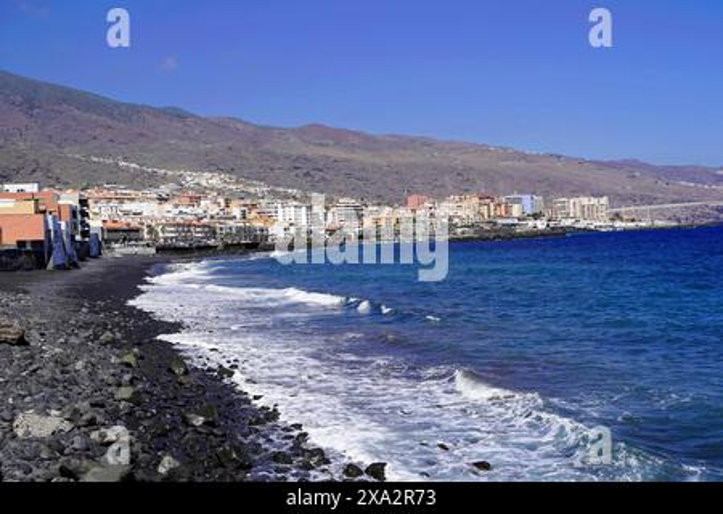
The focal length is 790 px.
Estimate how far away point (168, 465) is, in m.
9.219
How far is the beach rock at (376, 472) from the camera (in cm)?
970.3
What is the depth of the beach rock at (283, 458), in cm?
1015.6
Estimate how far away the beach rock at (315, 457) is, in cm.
1029.7
